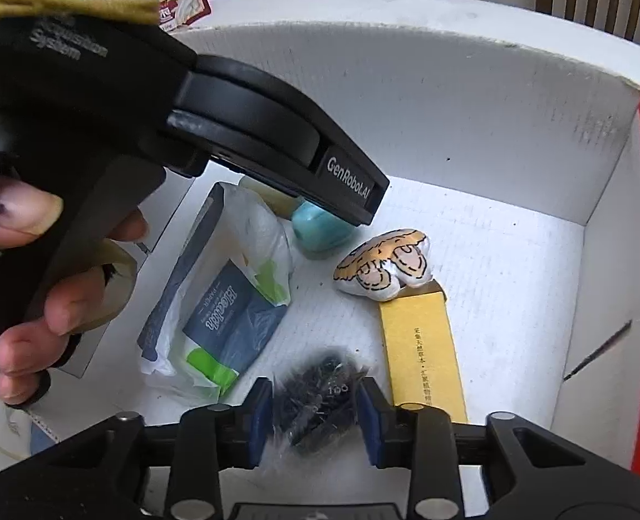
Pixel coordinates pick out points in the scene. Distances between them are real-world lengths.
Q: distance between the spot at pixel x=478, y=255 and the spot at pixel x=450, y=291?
approximately 2.9 cm

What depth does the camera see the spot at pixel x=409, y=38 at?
approximately 17.7 cm

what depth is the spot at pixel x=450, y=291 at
approximately 21.1 cm

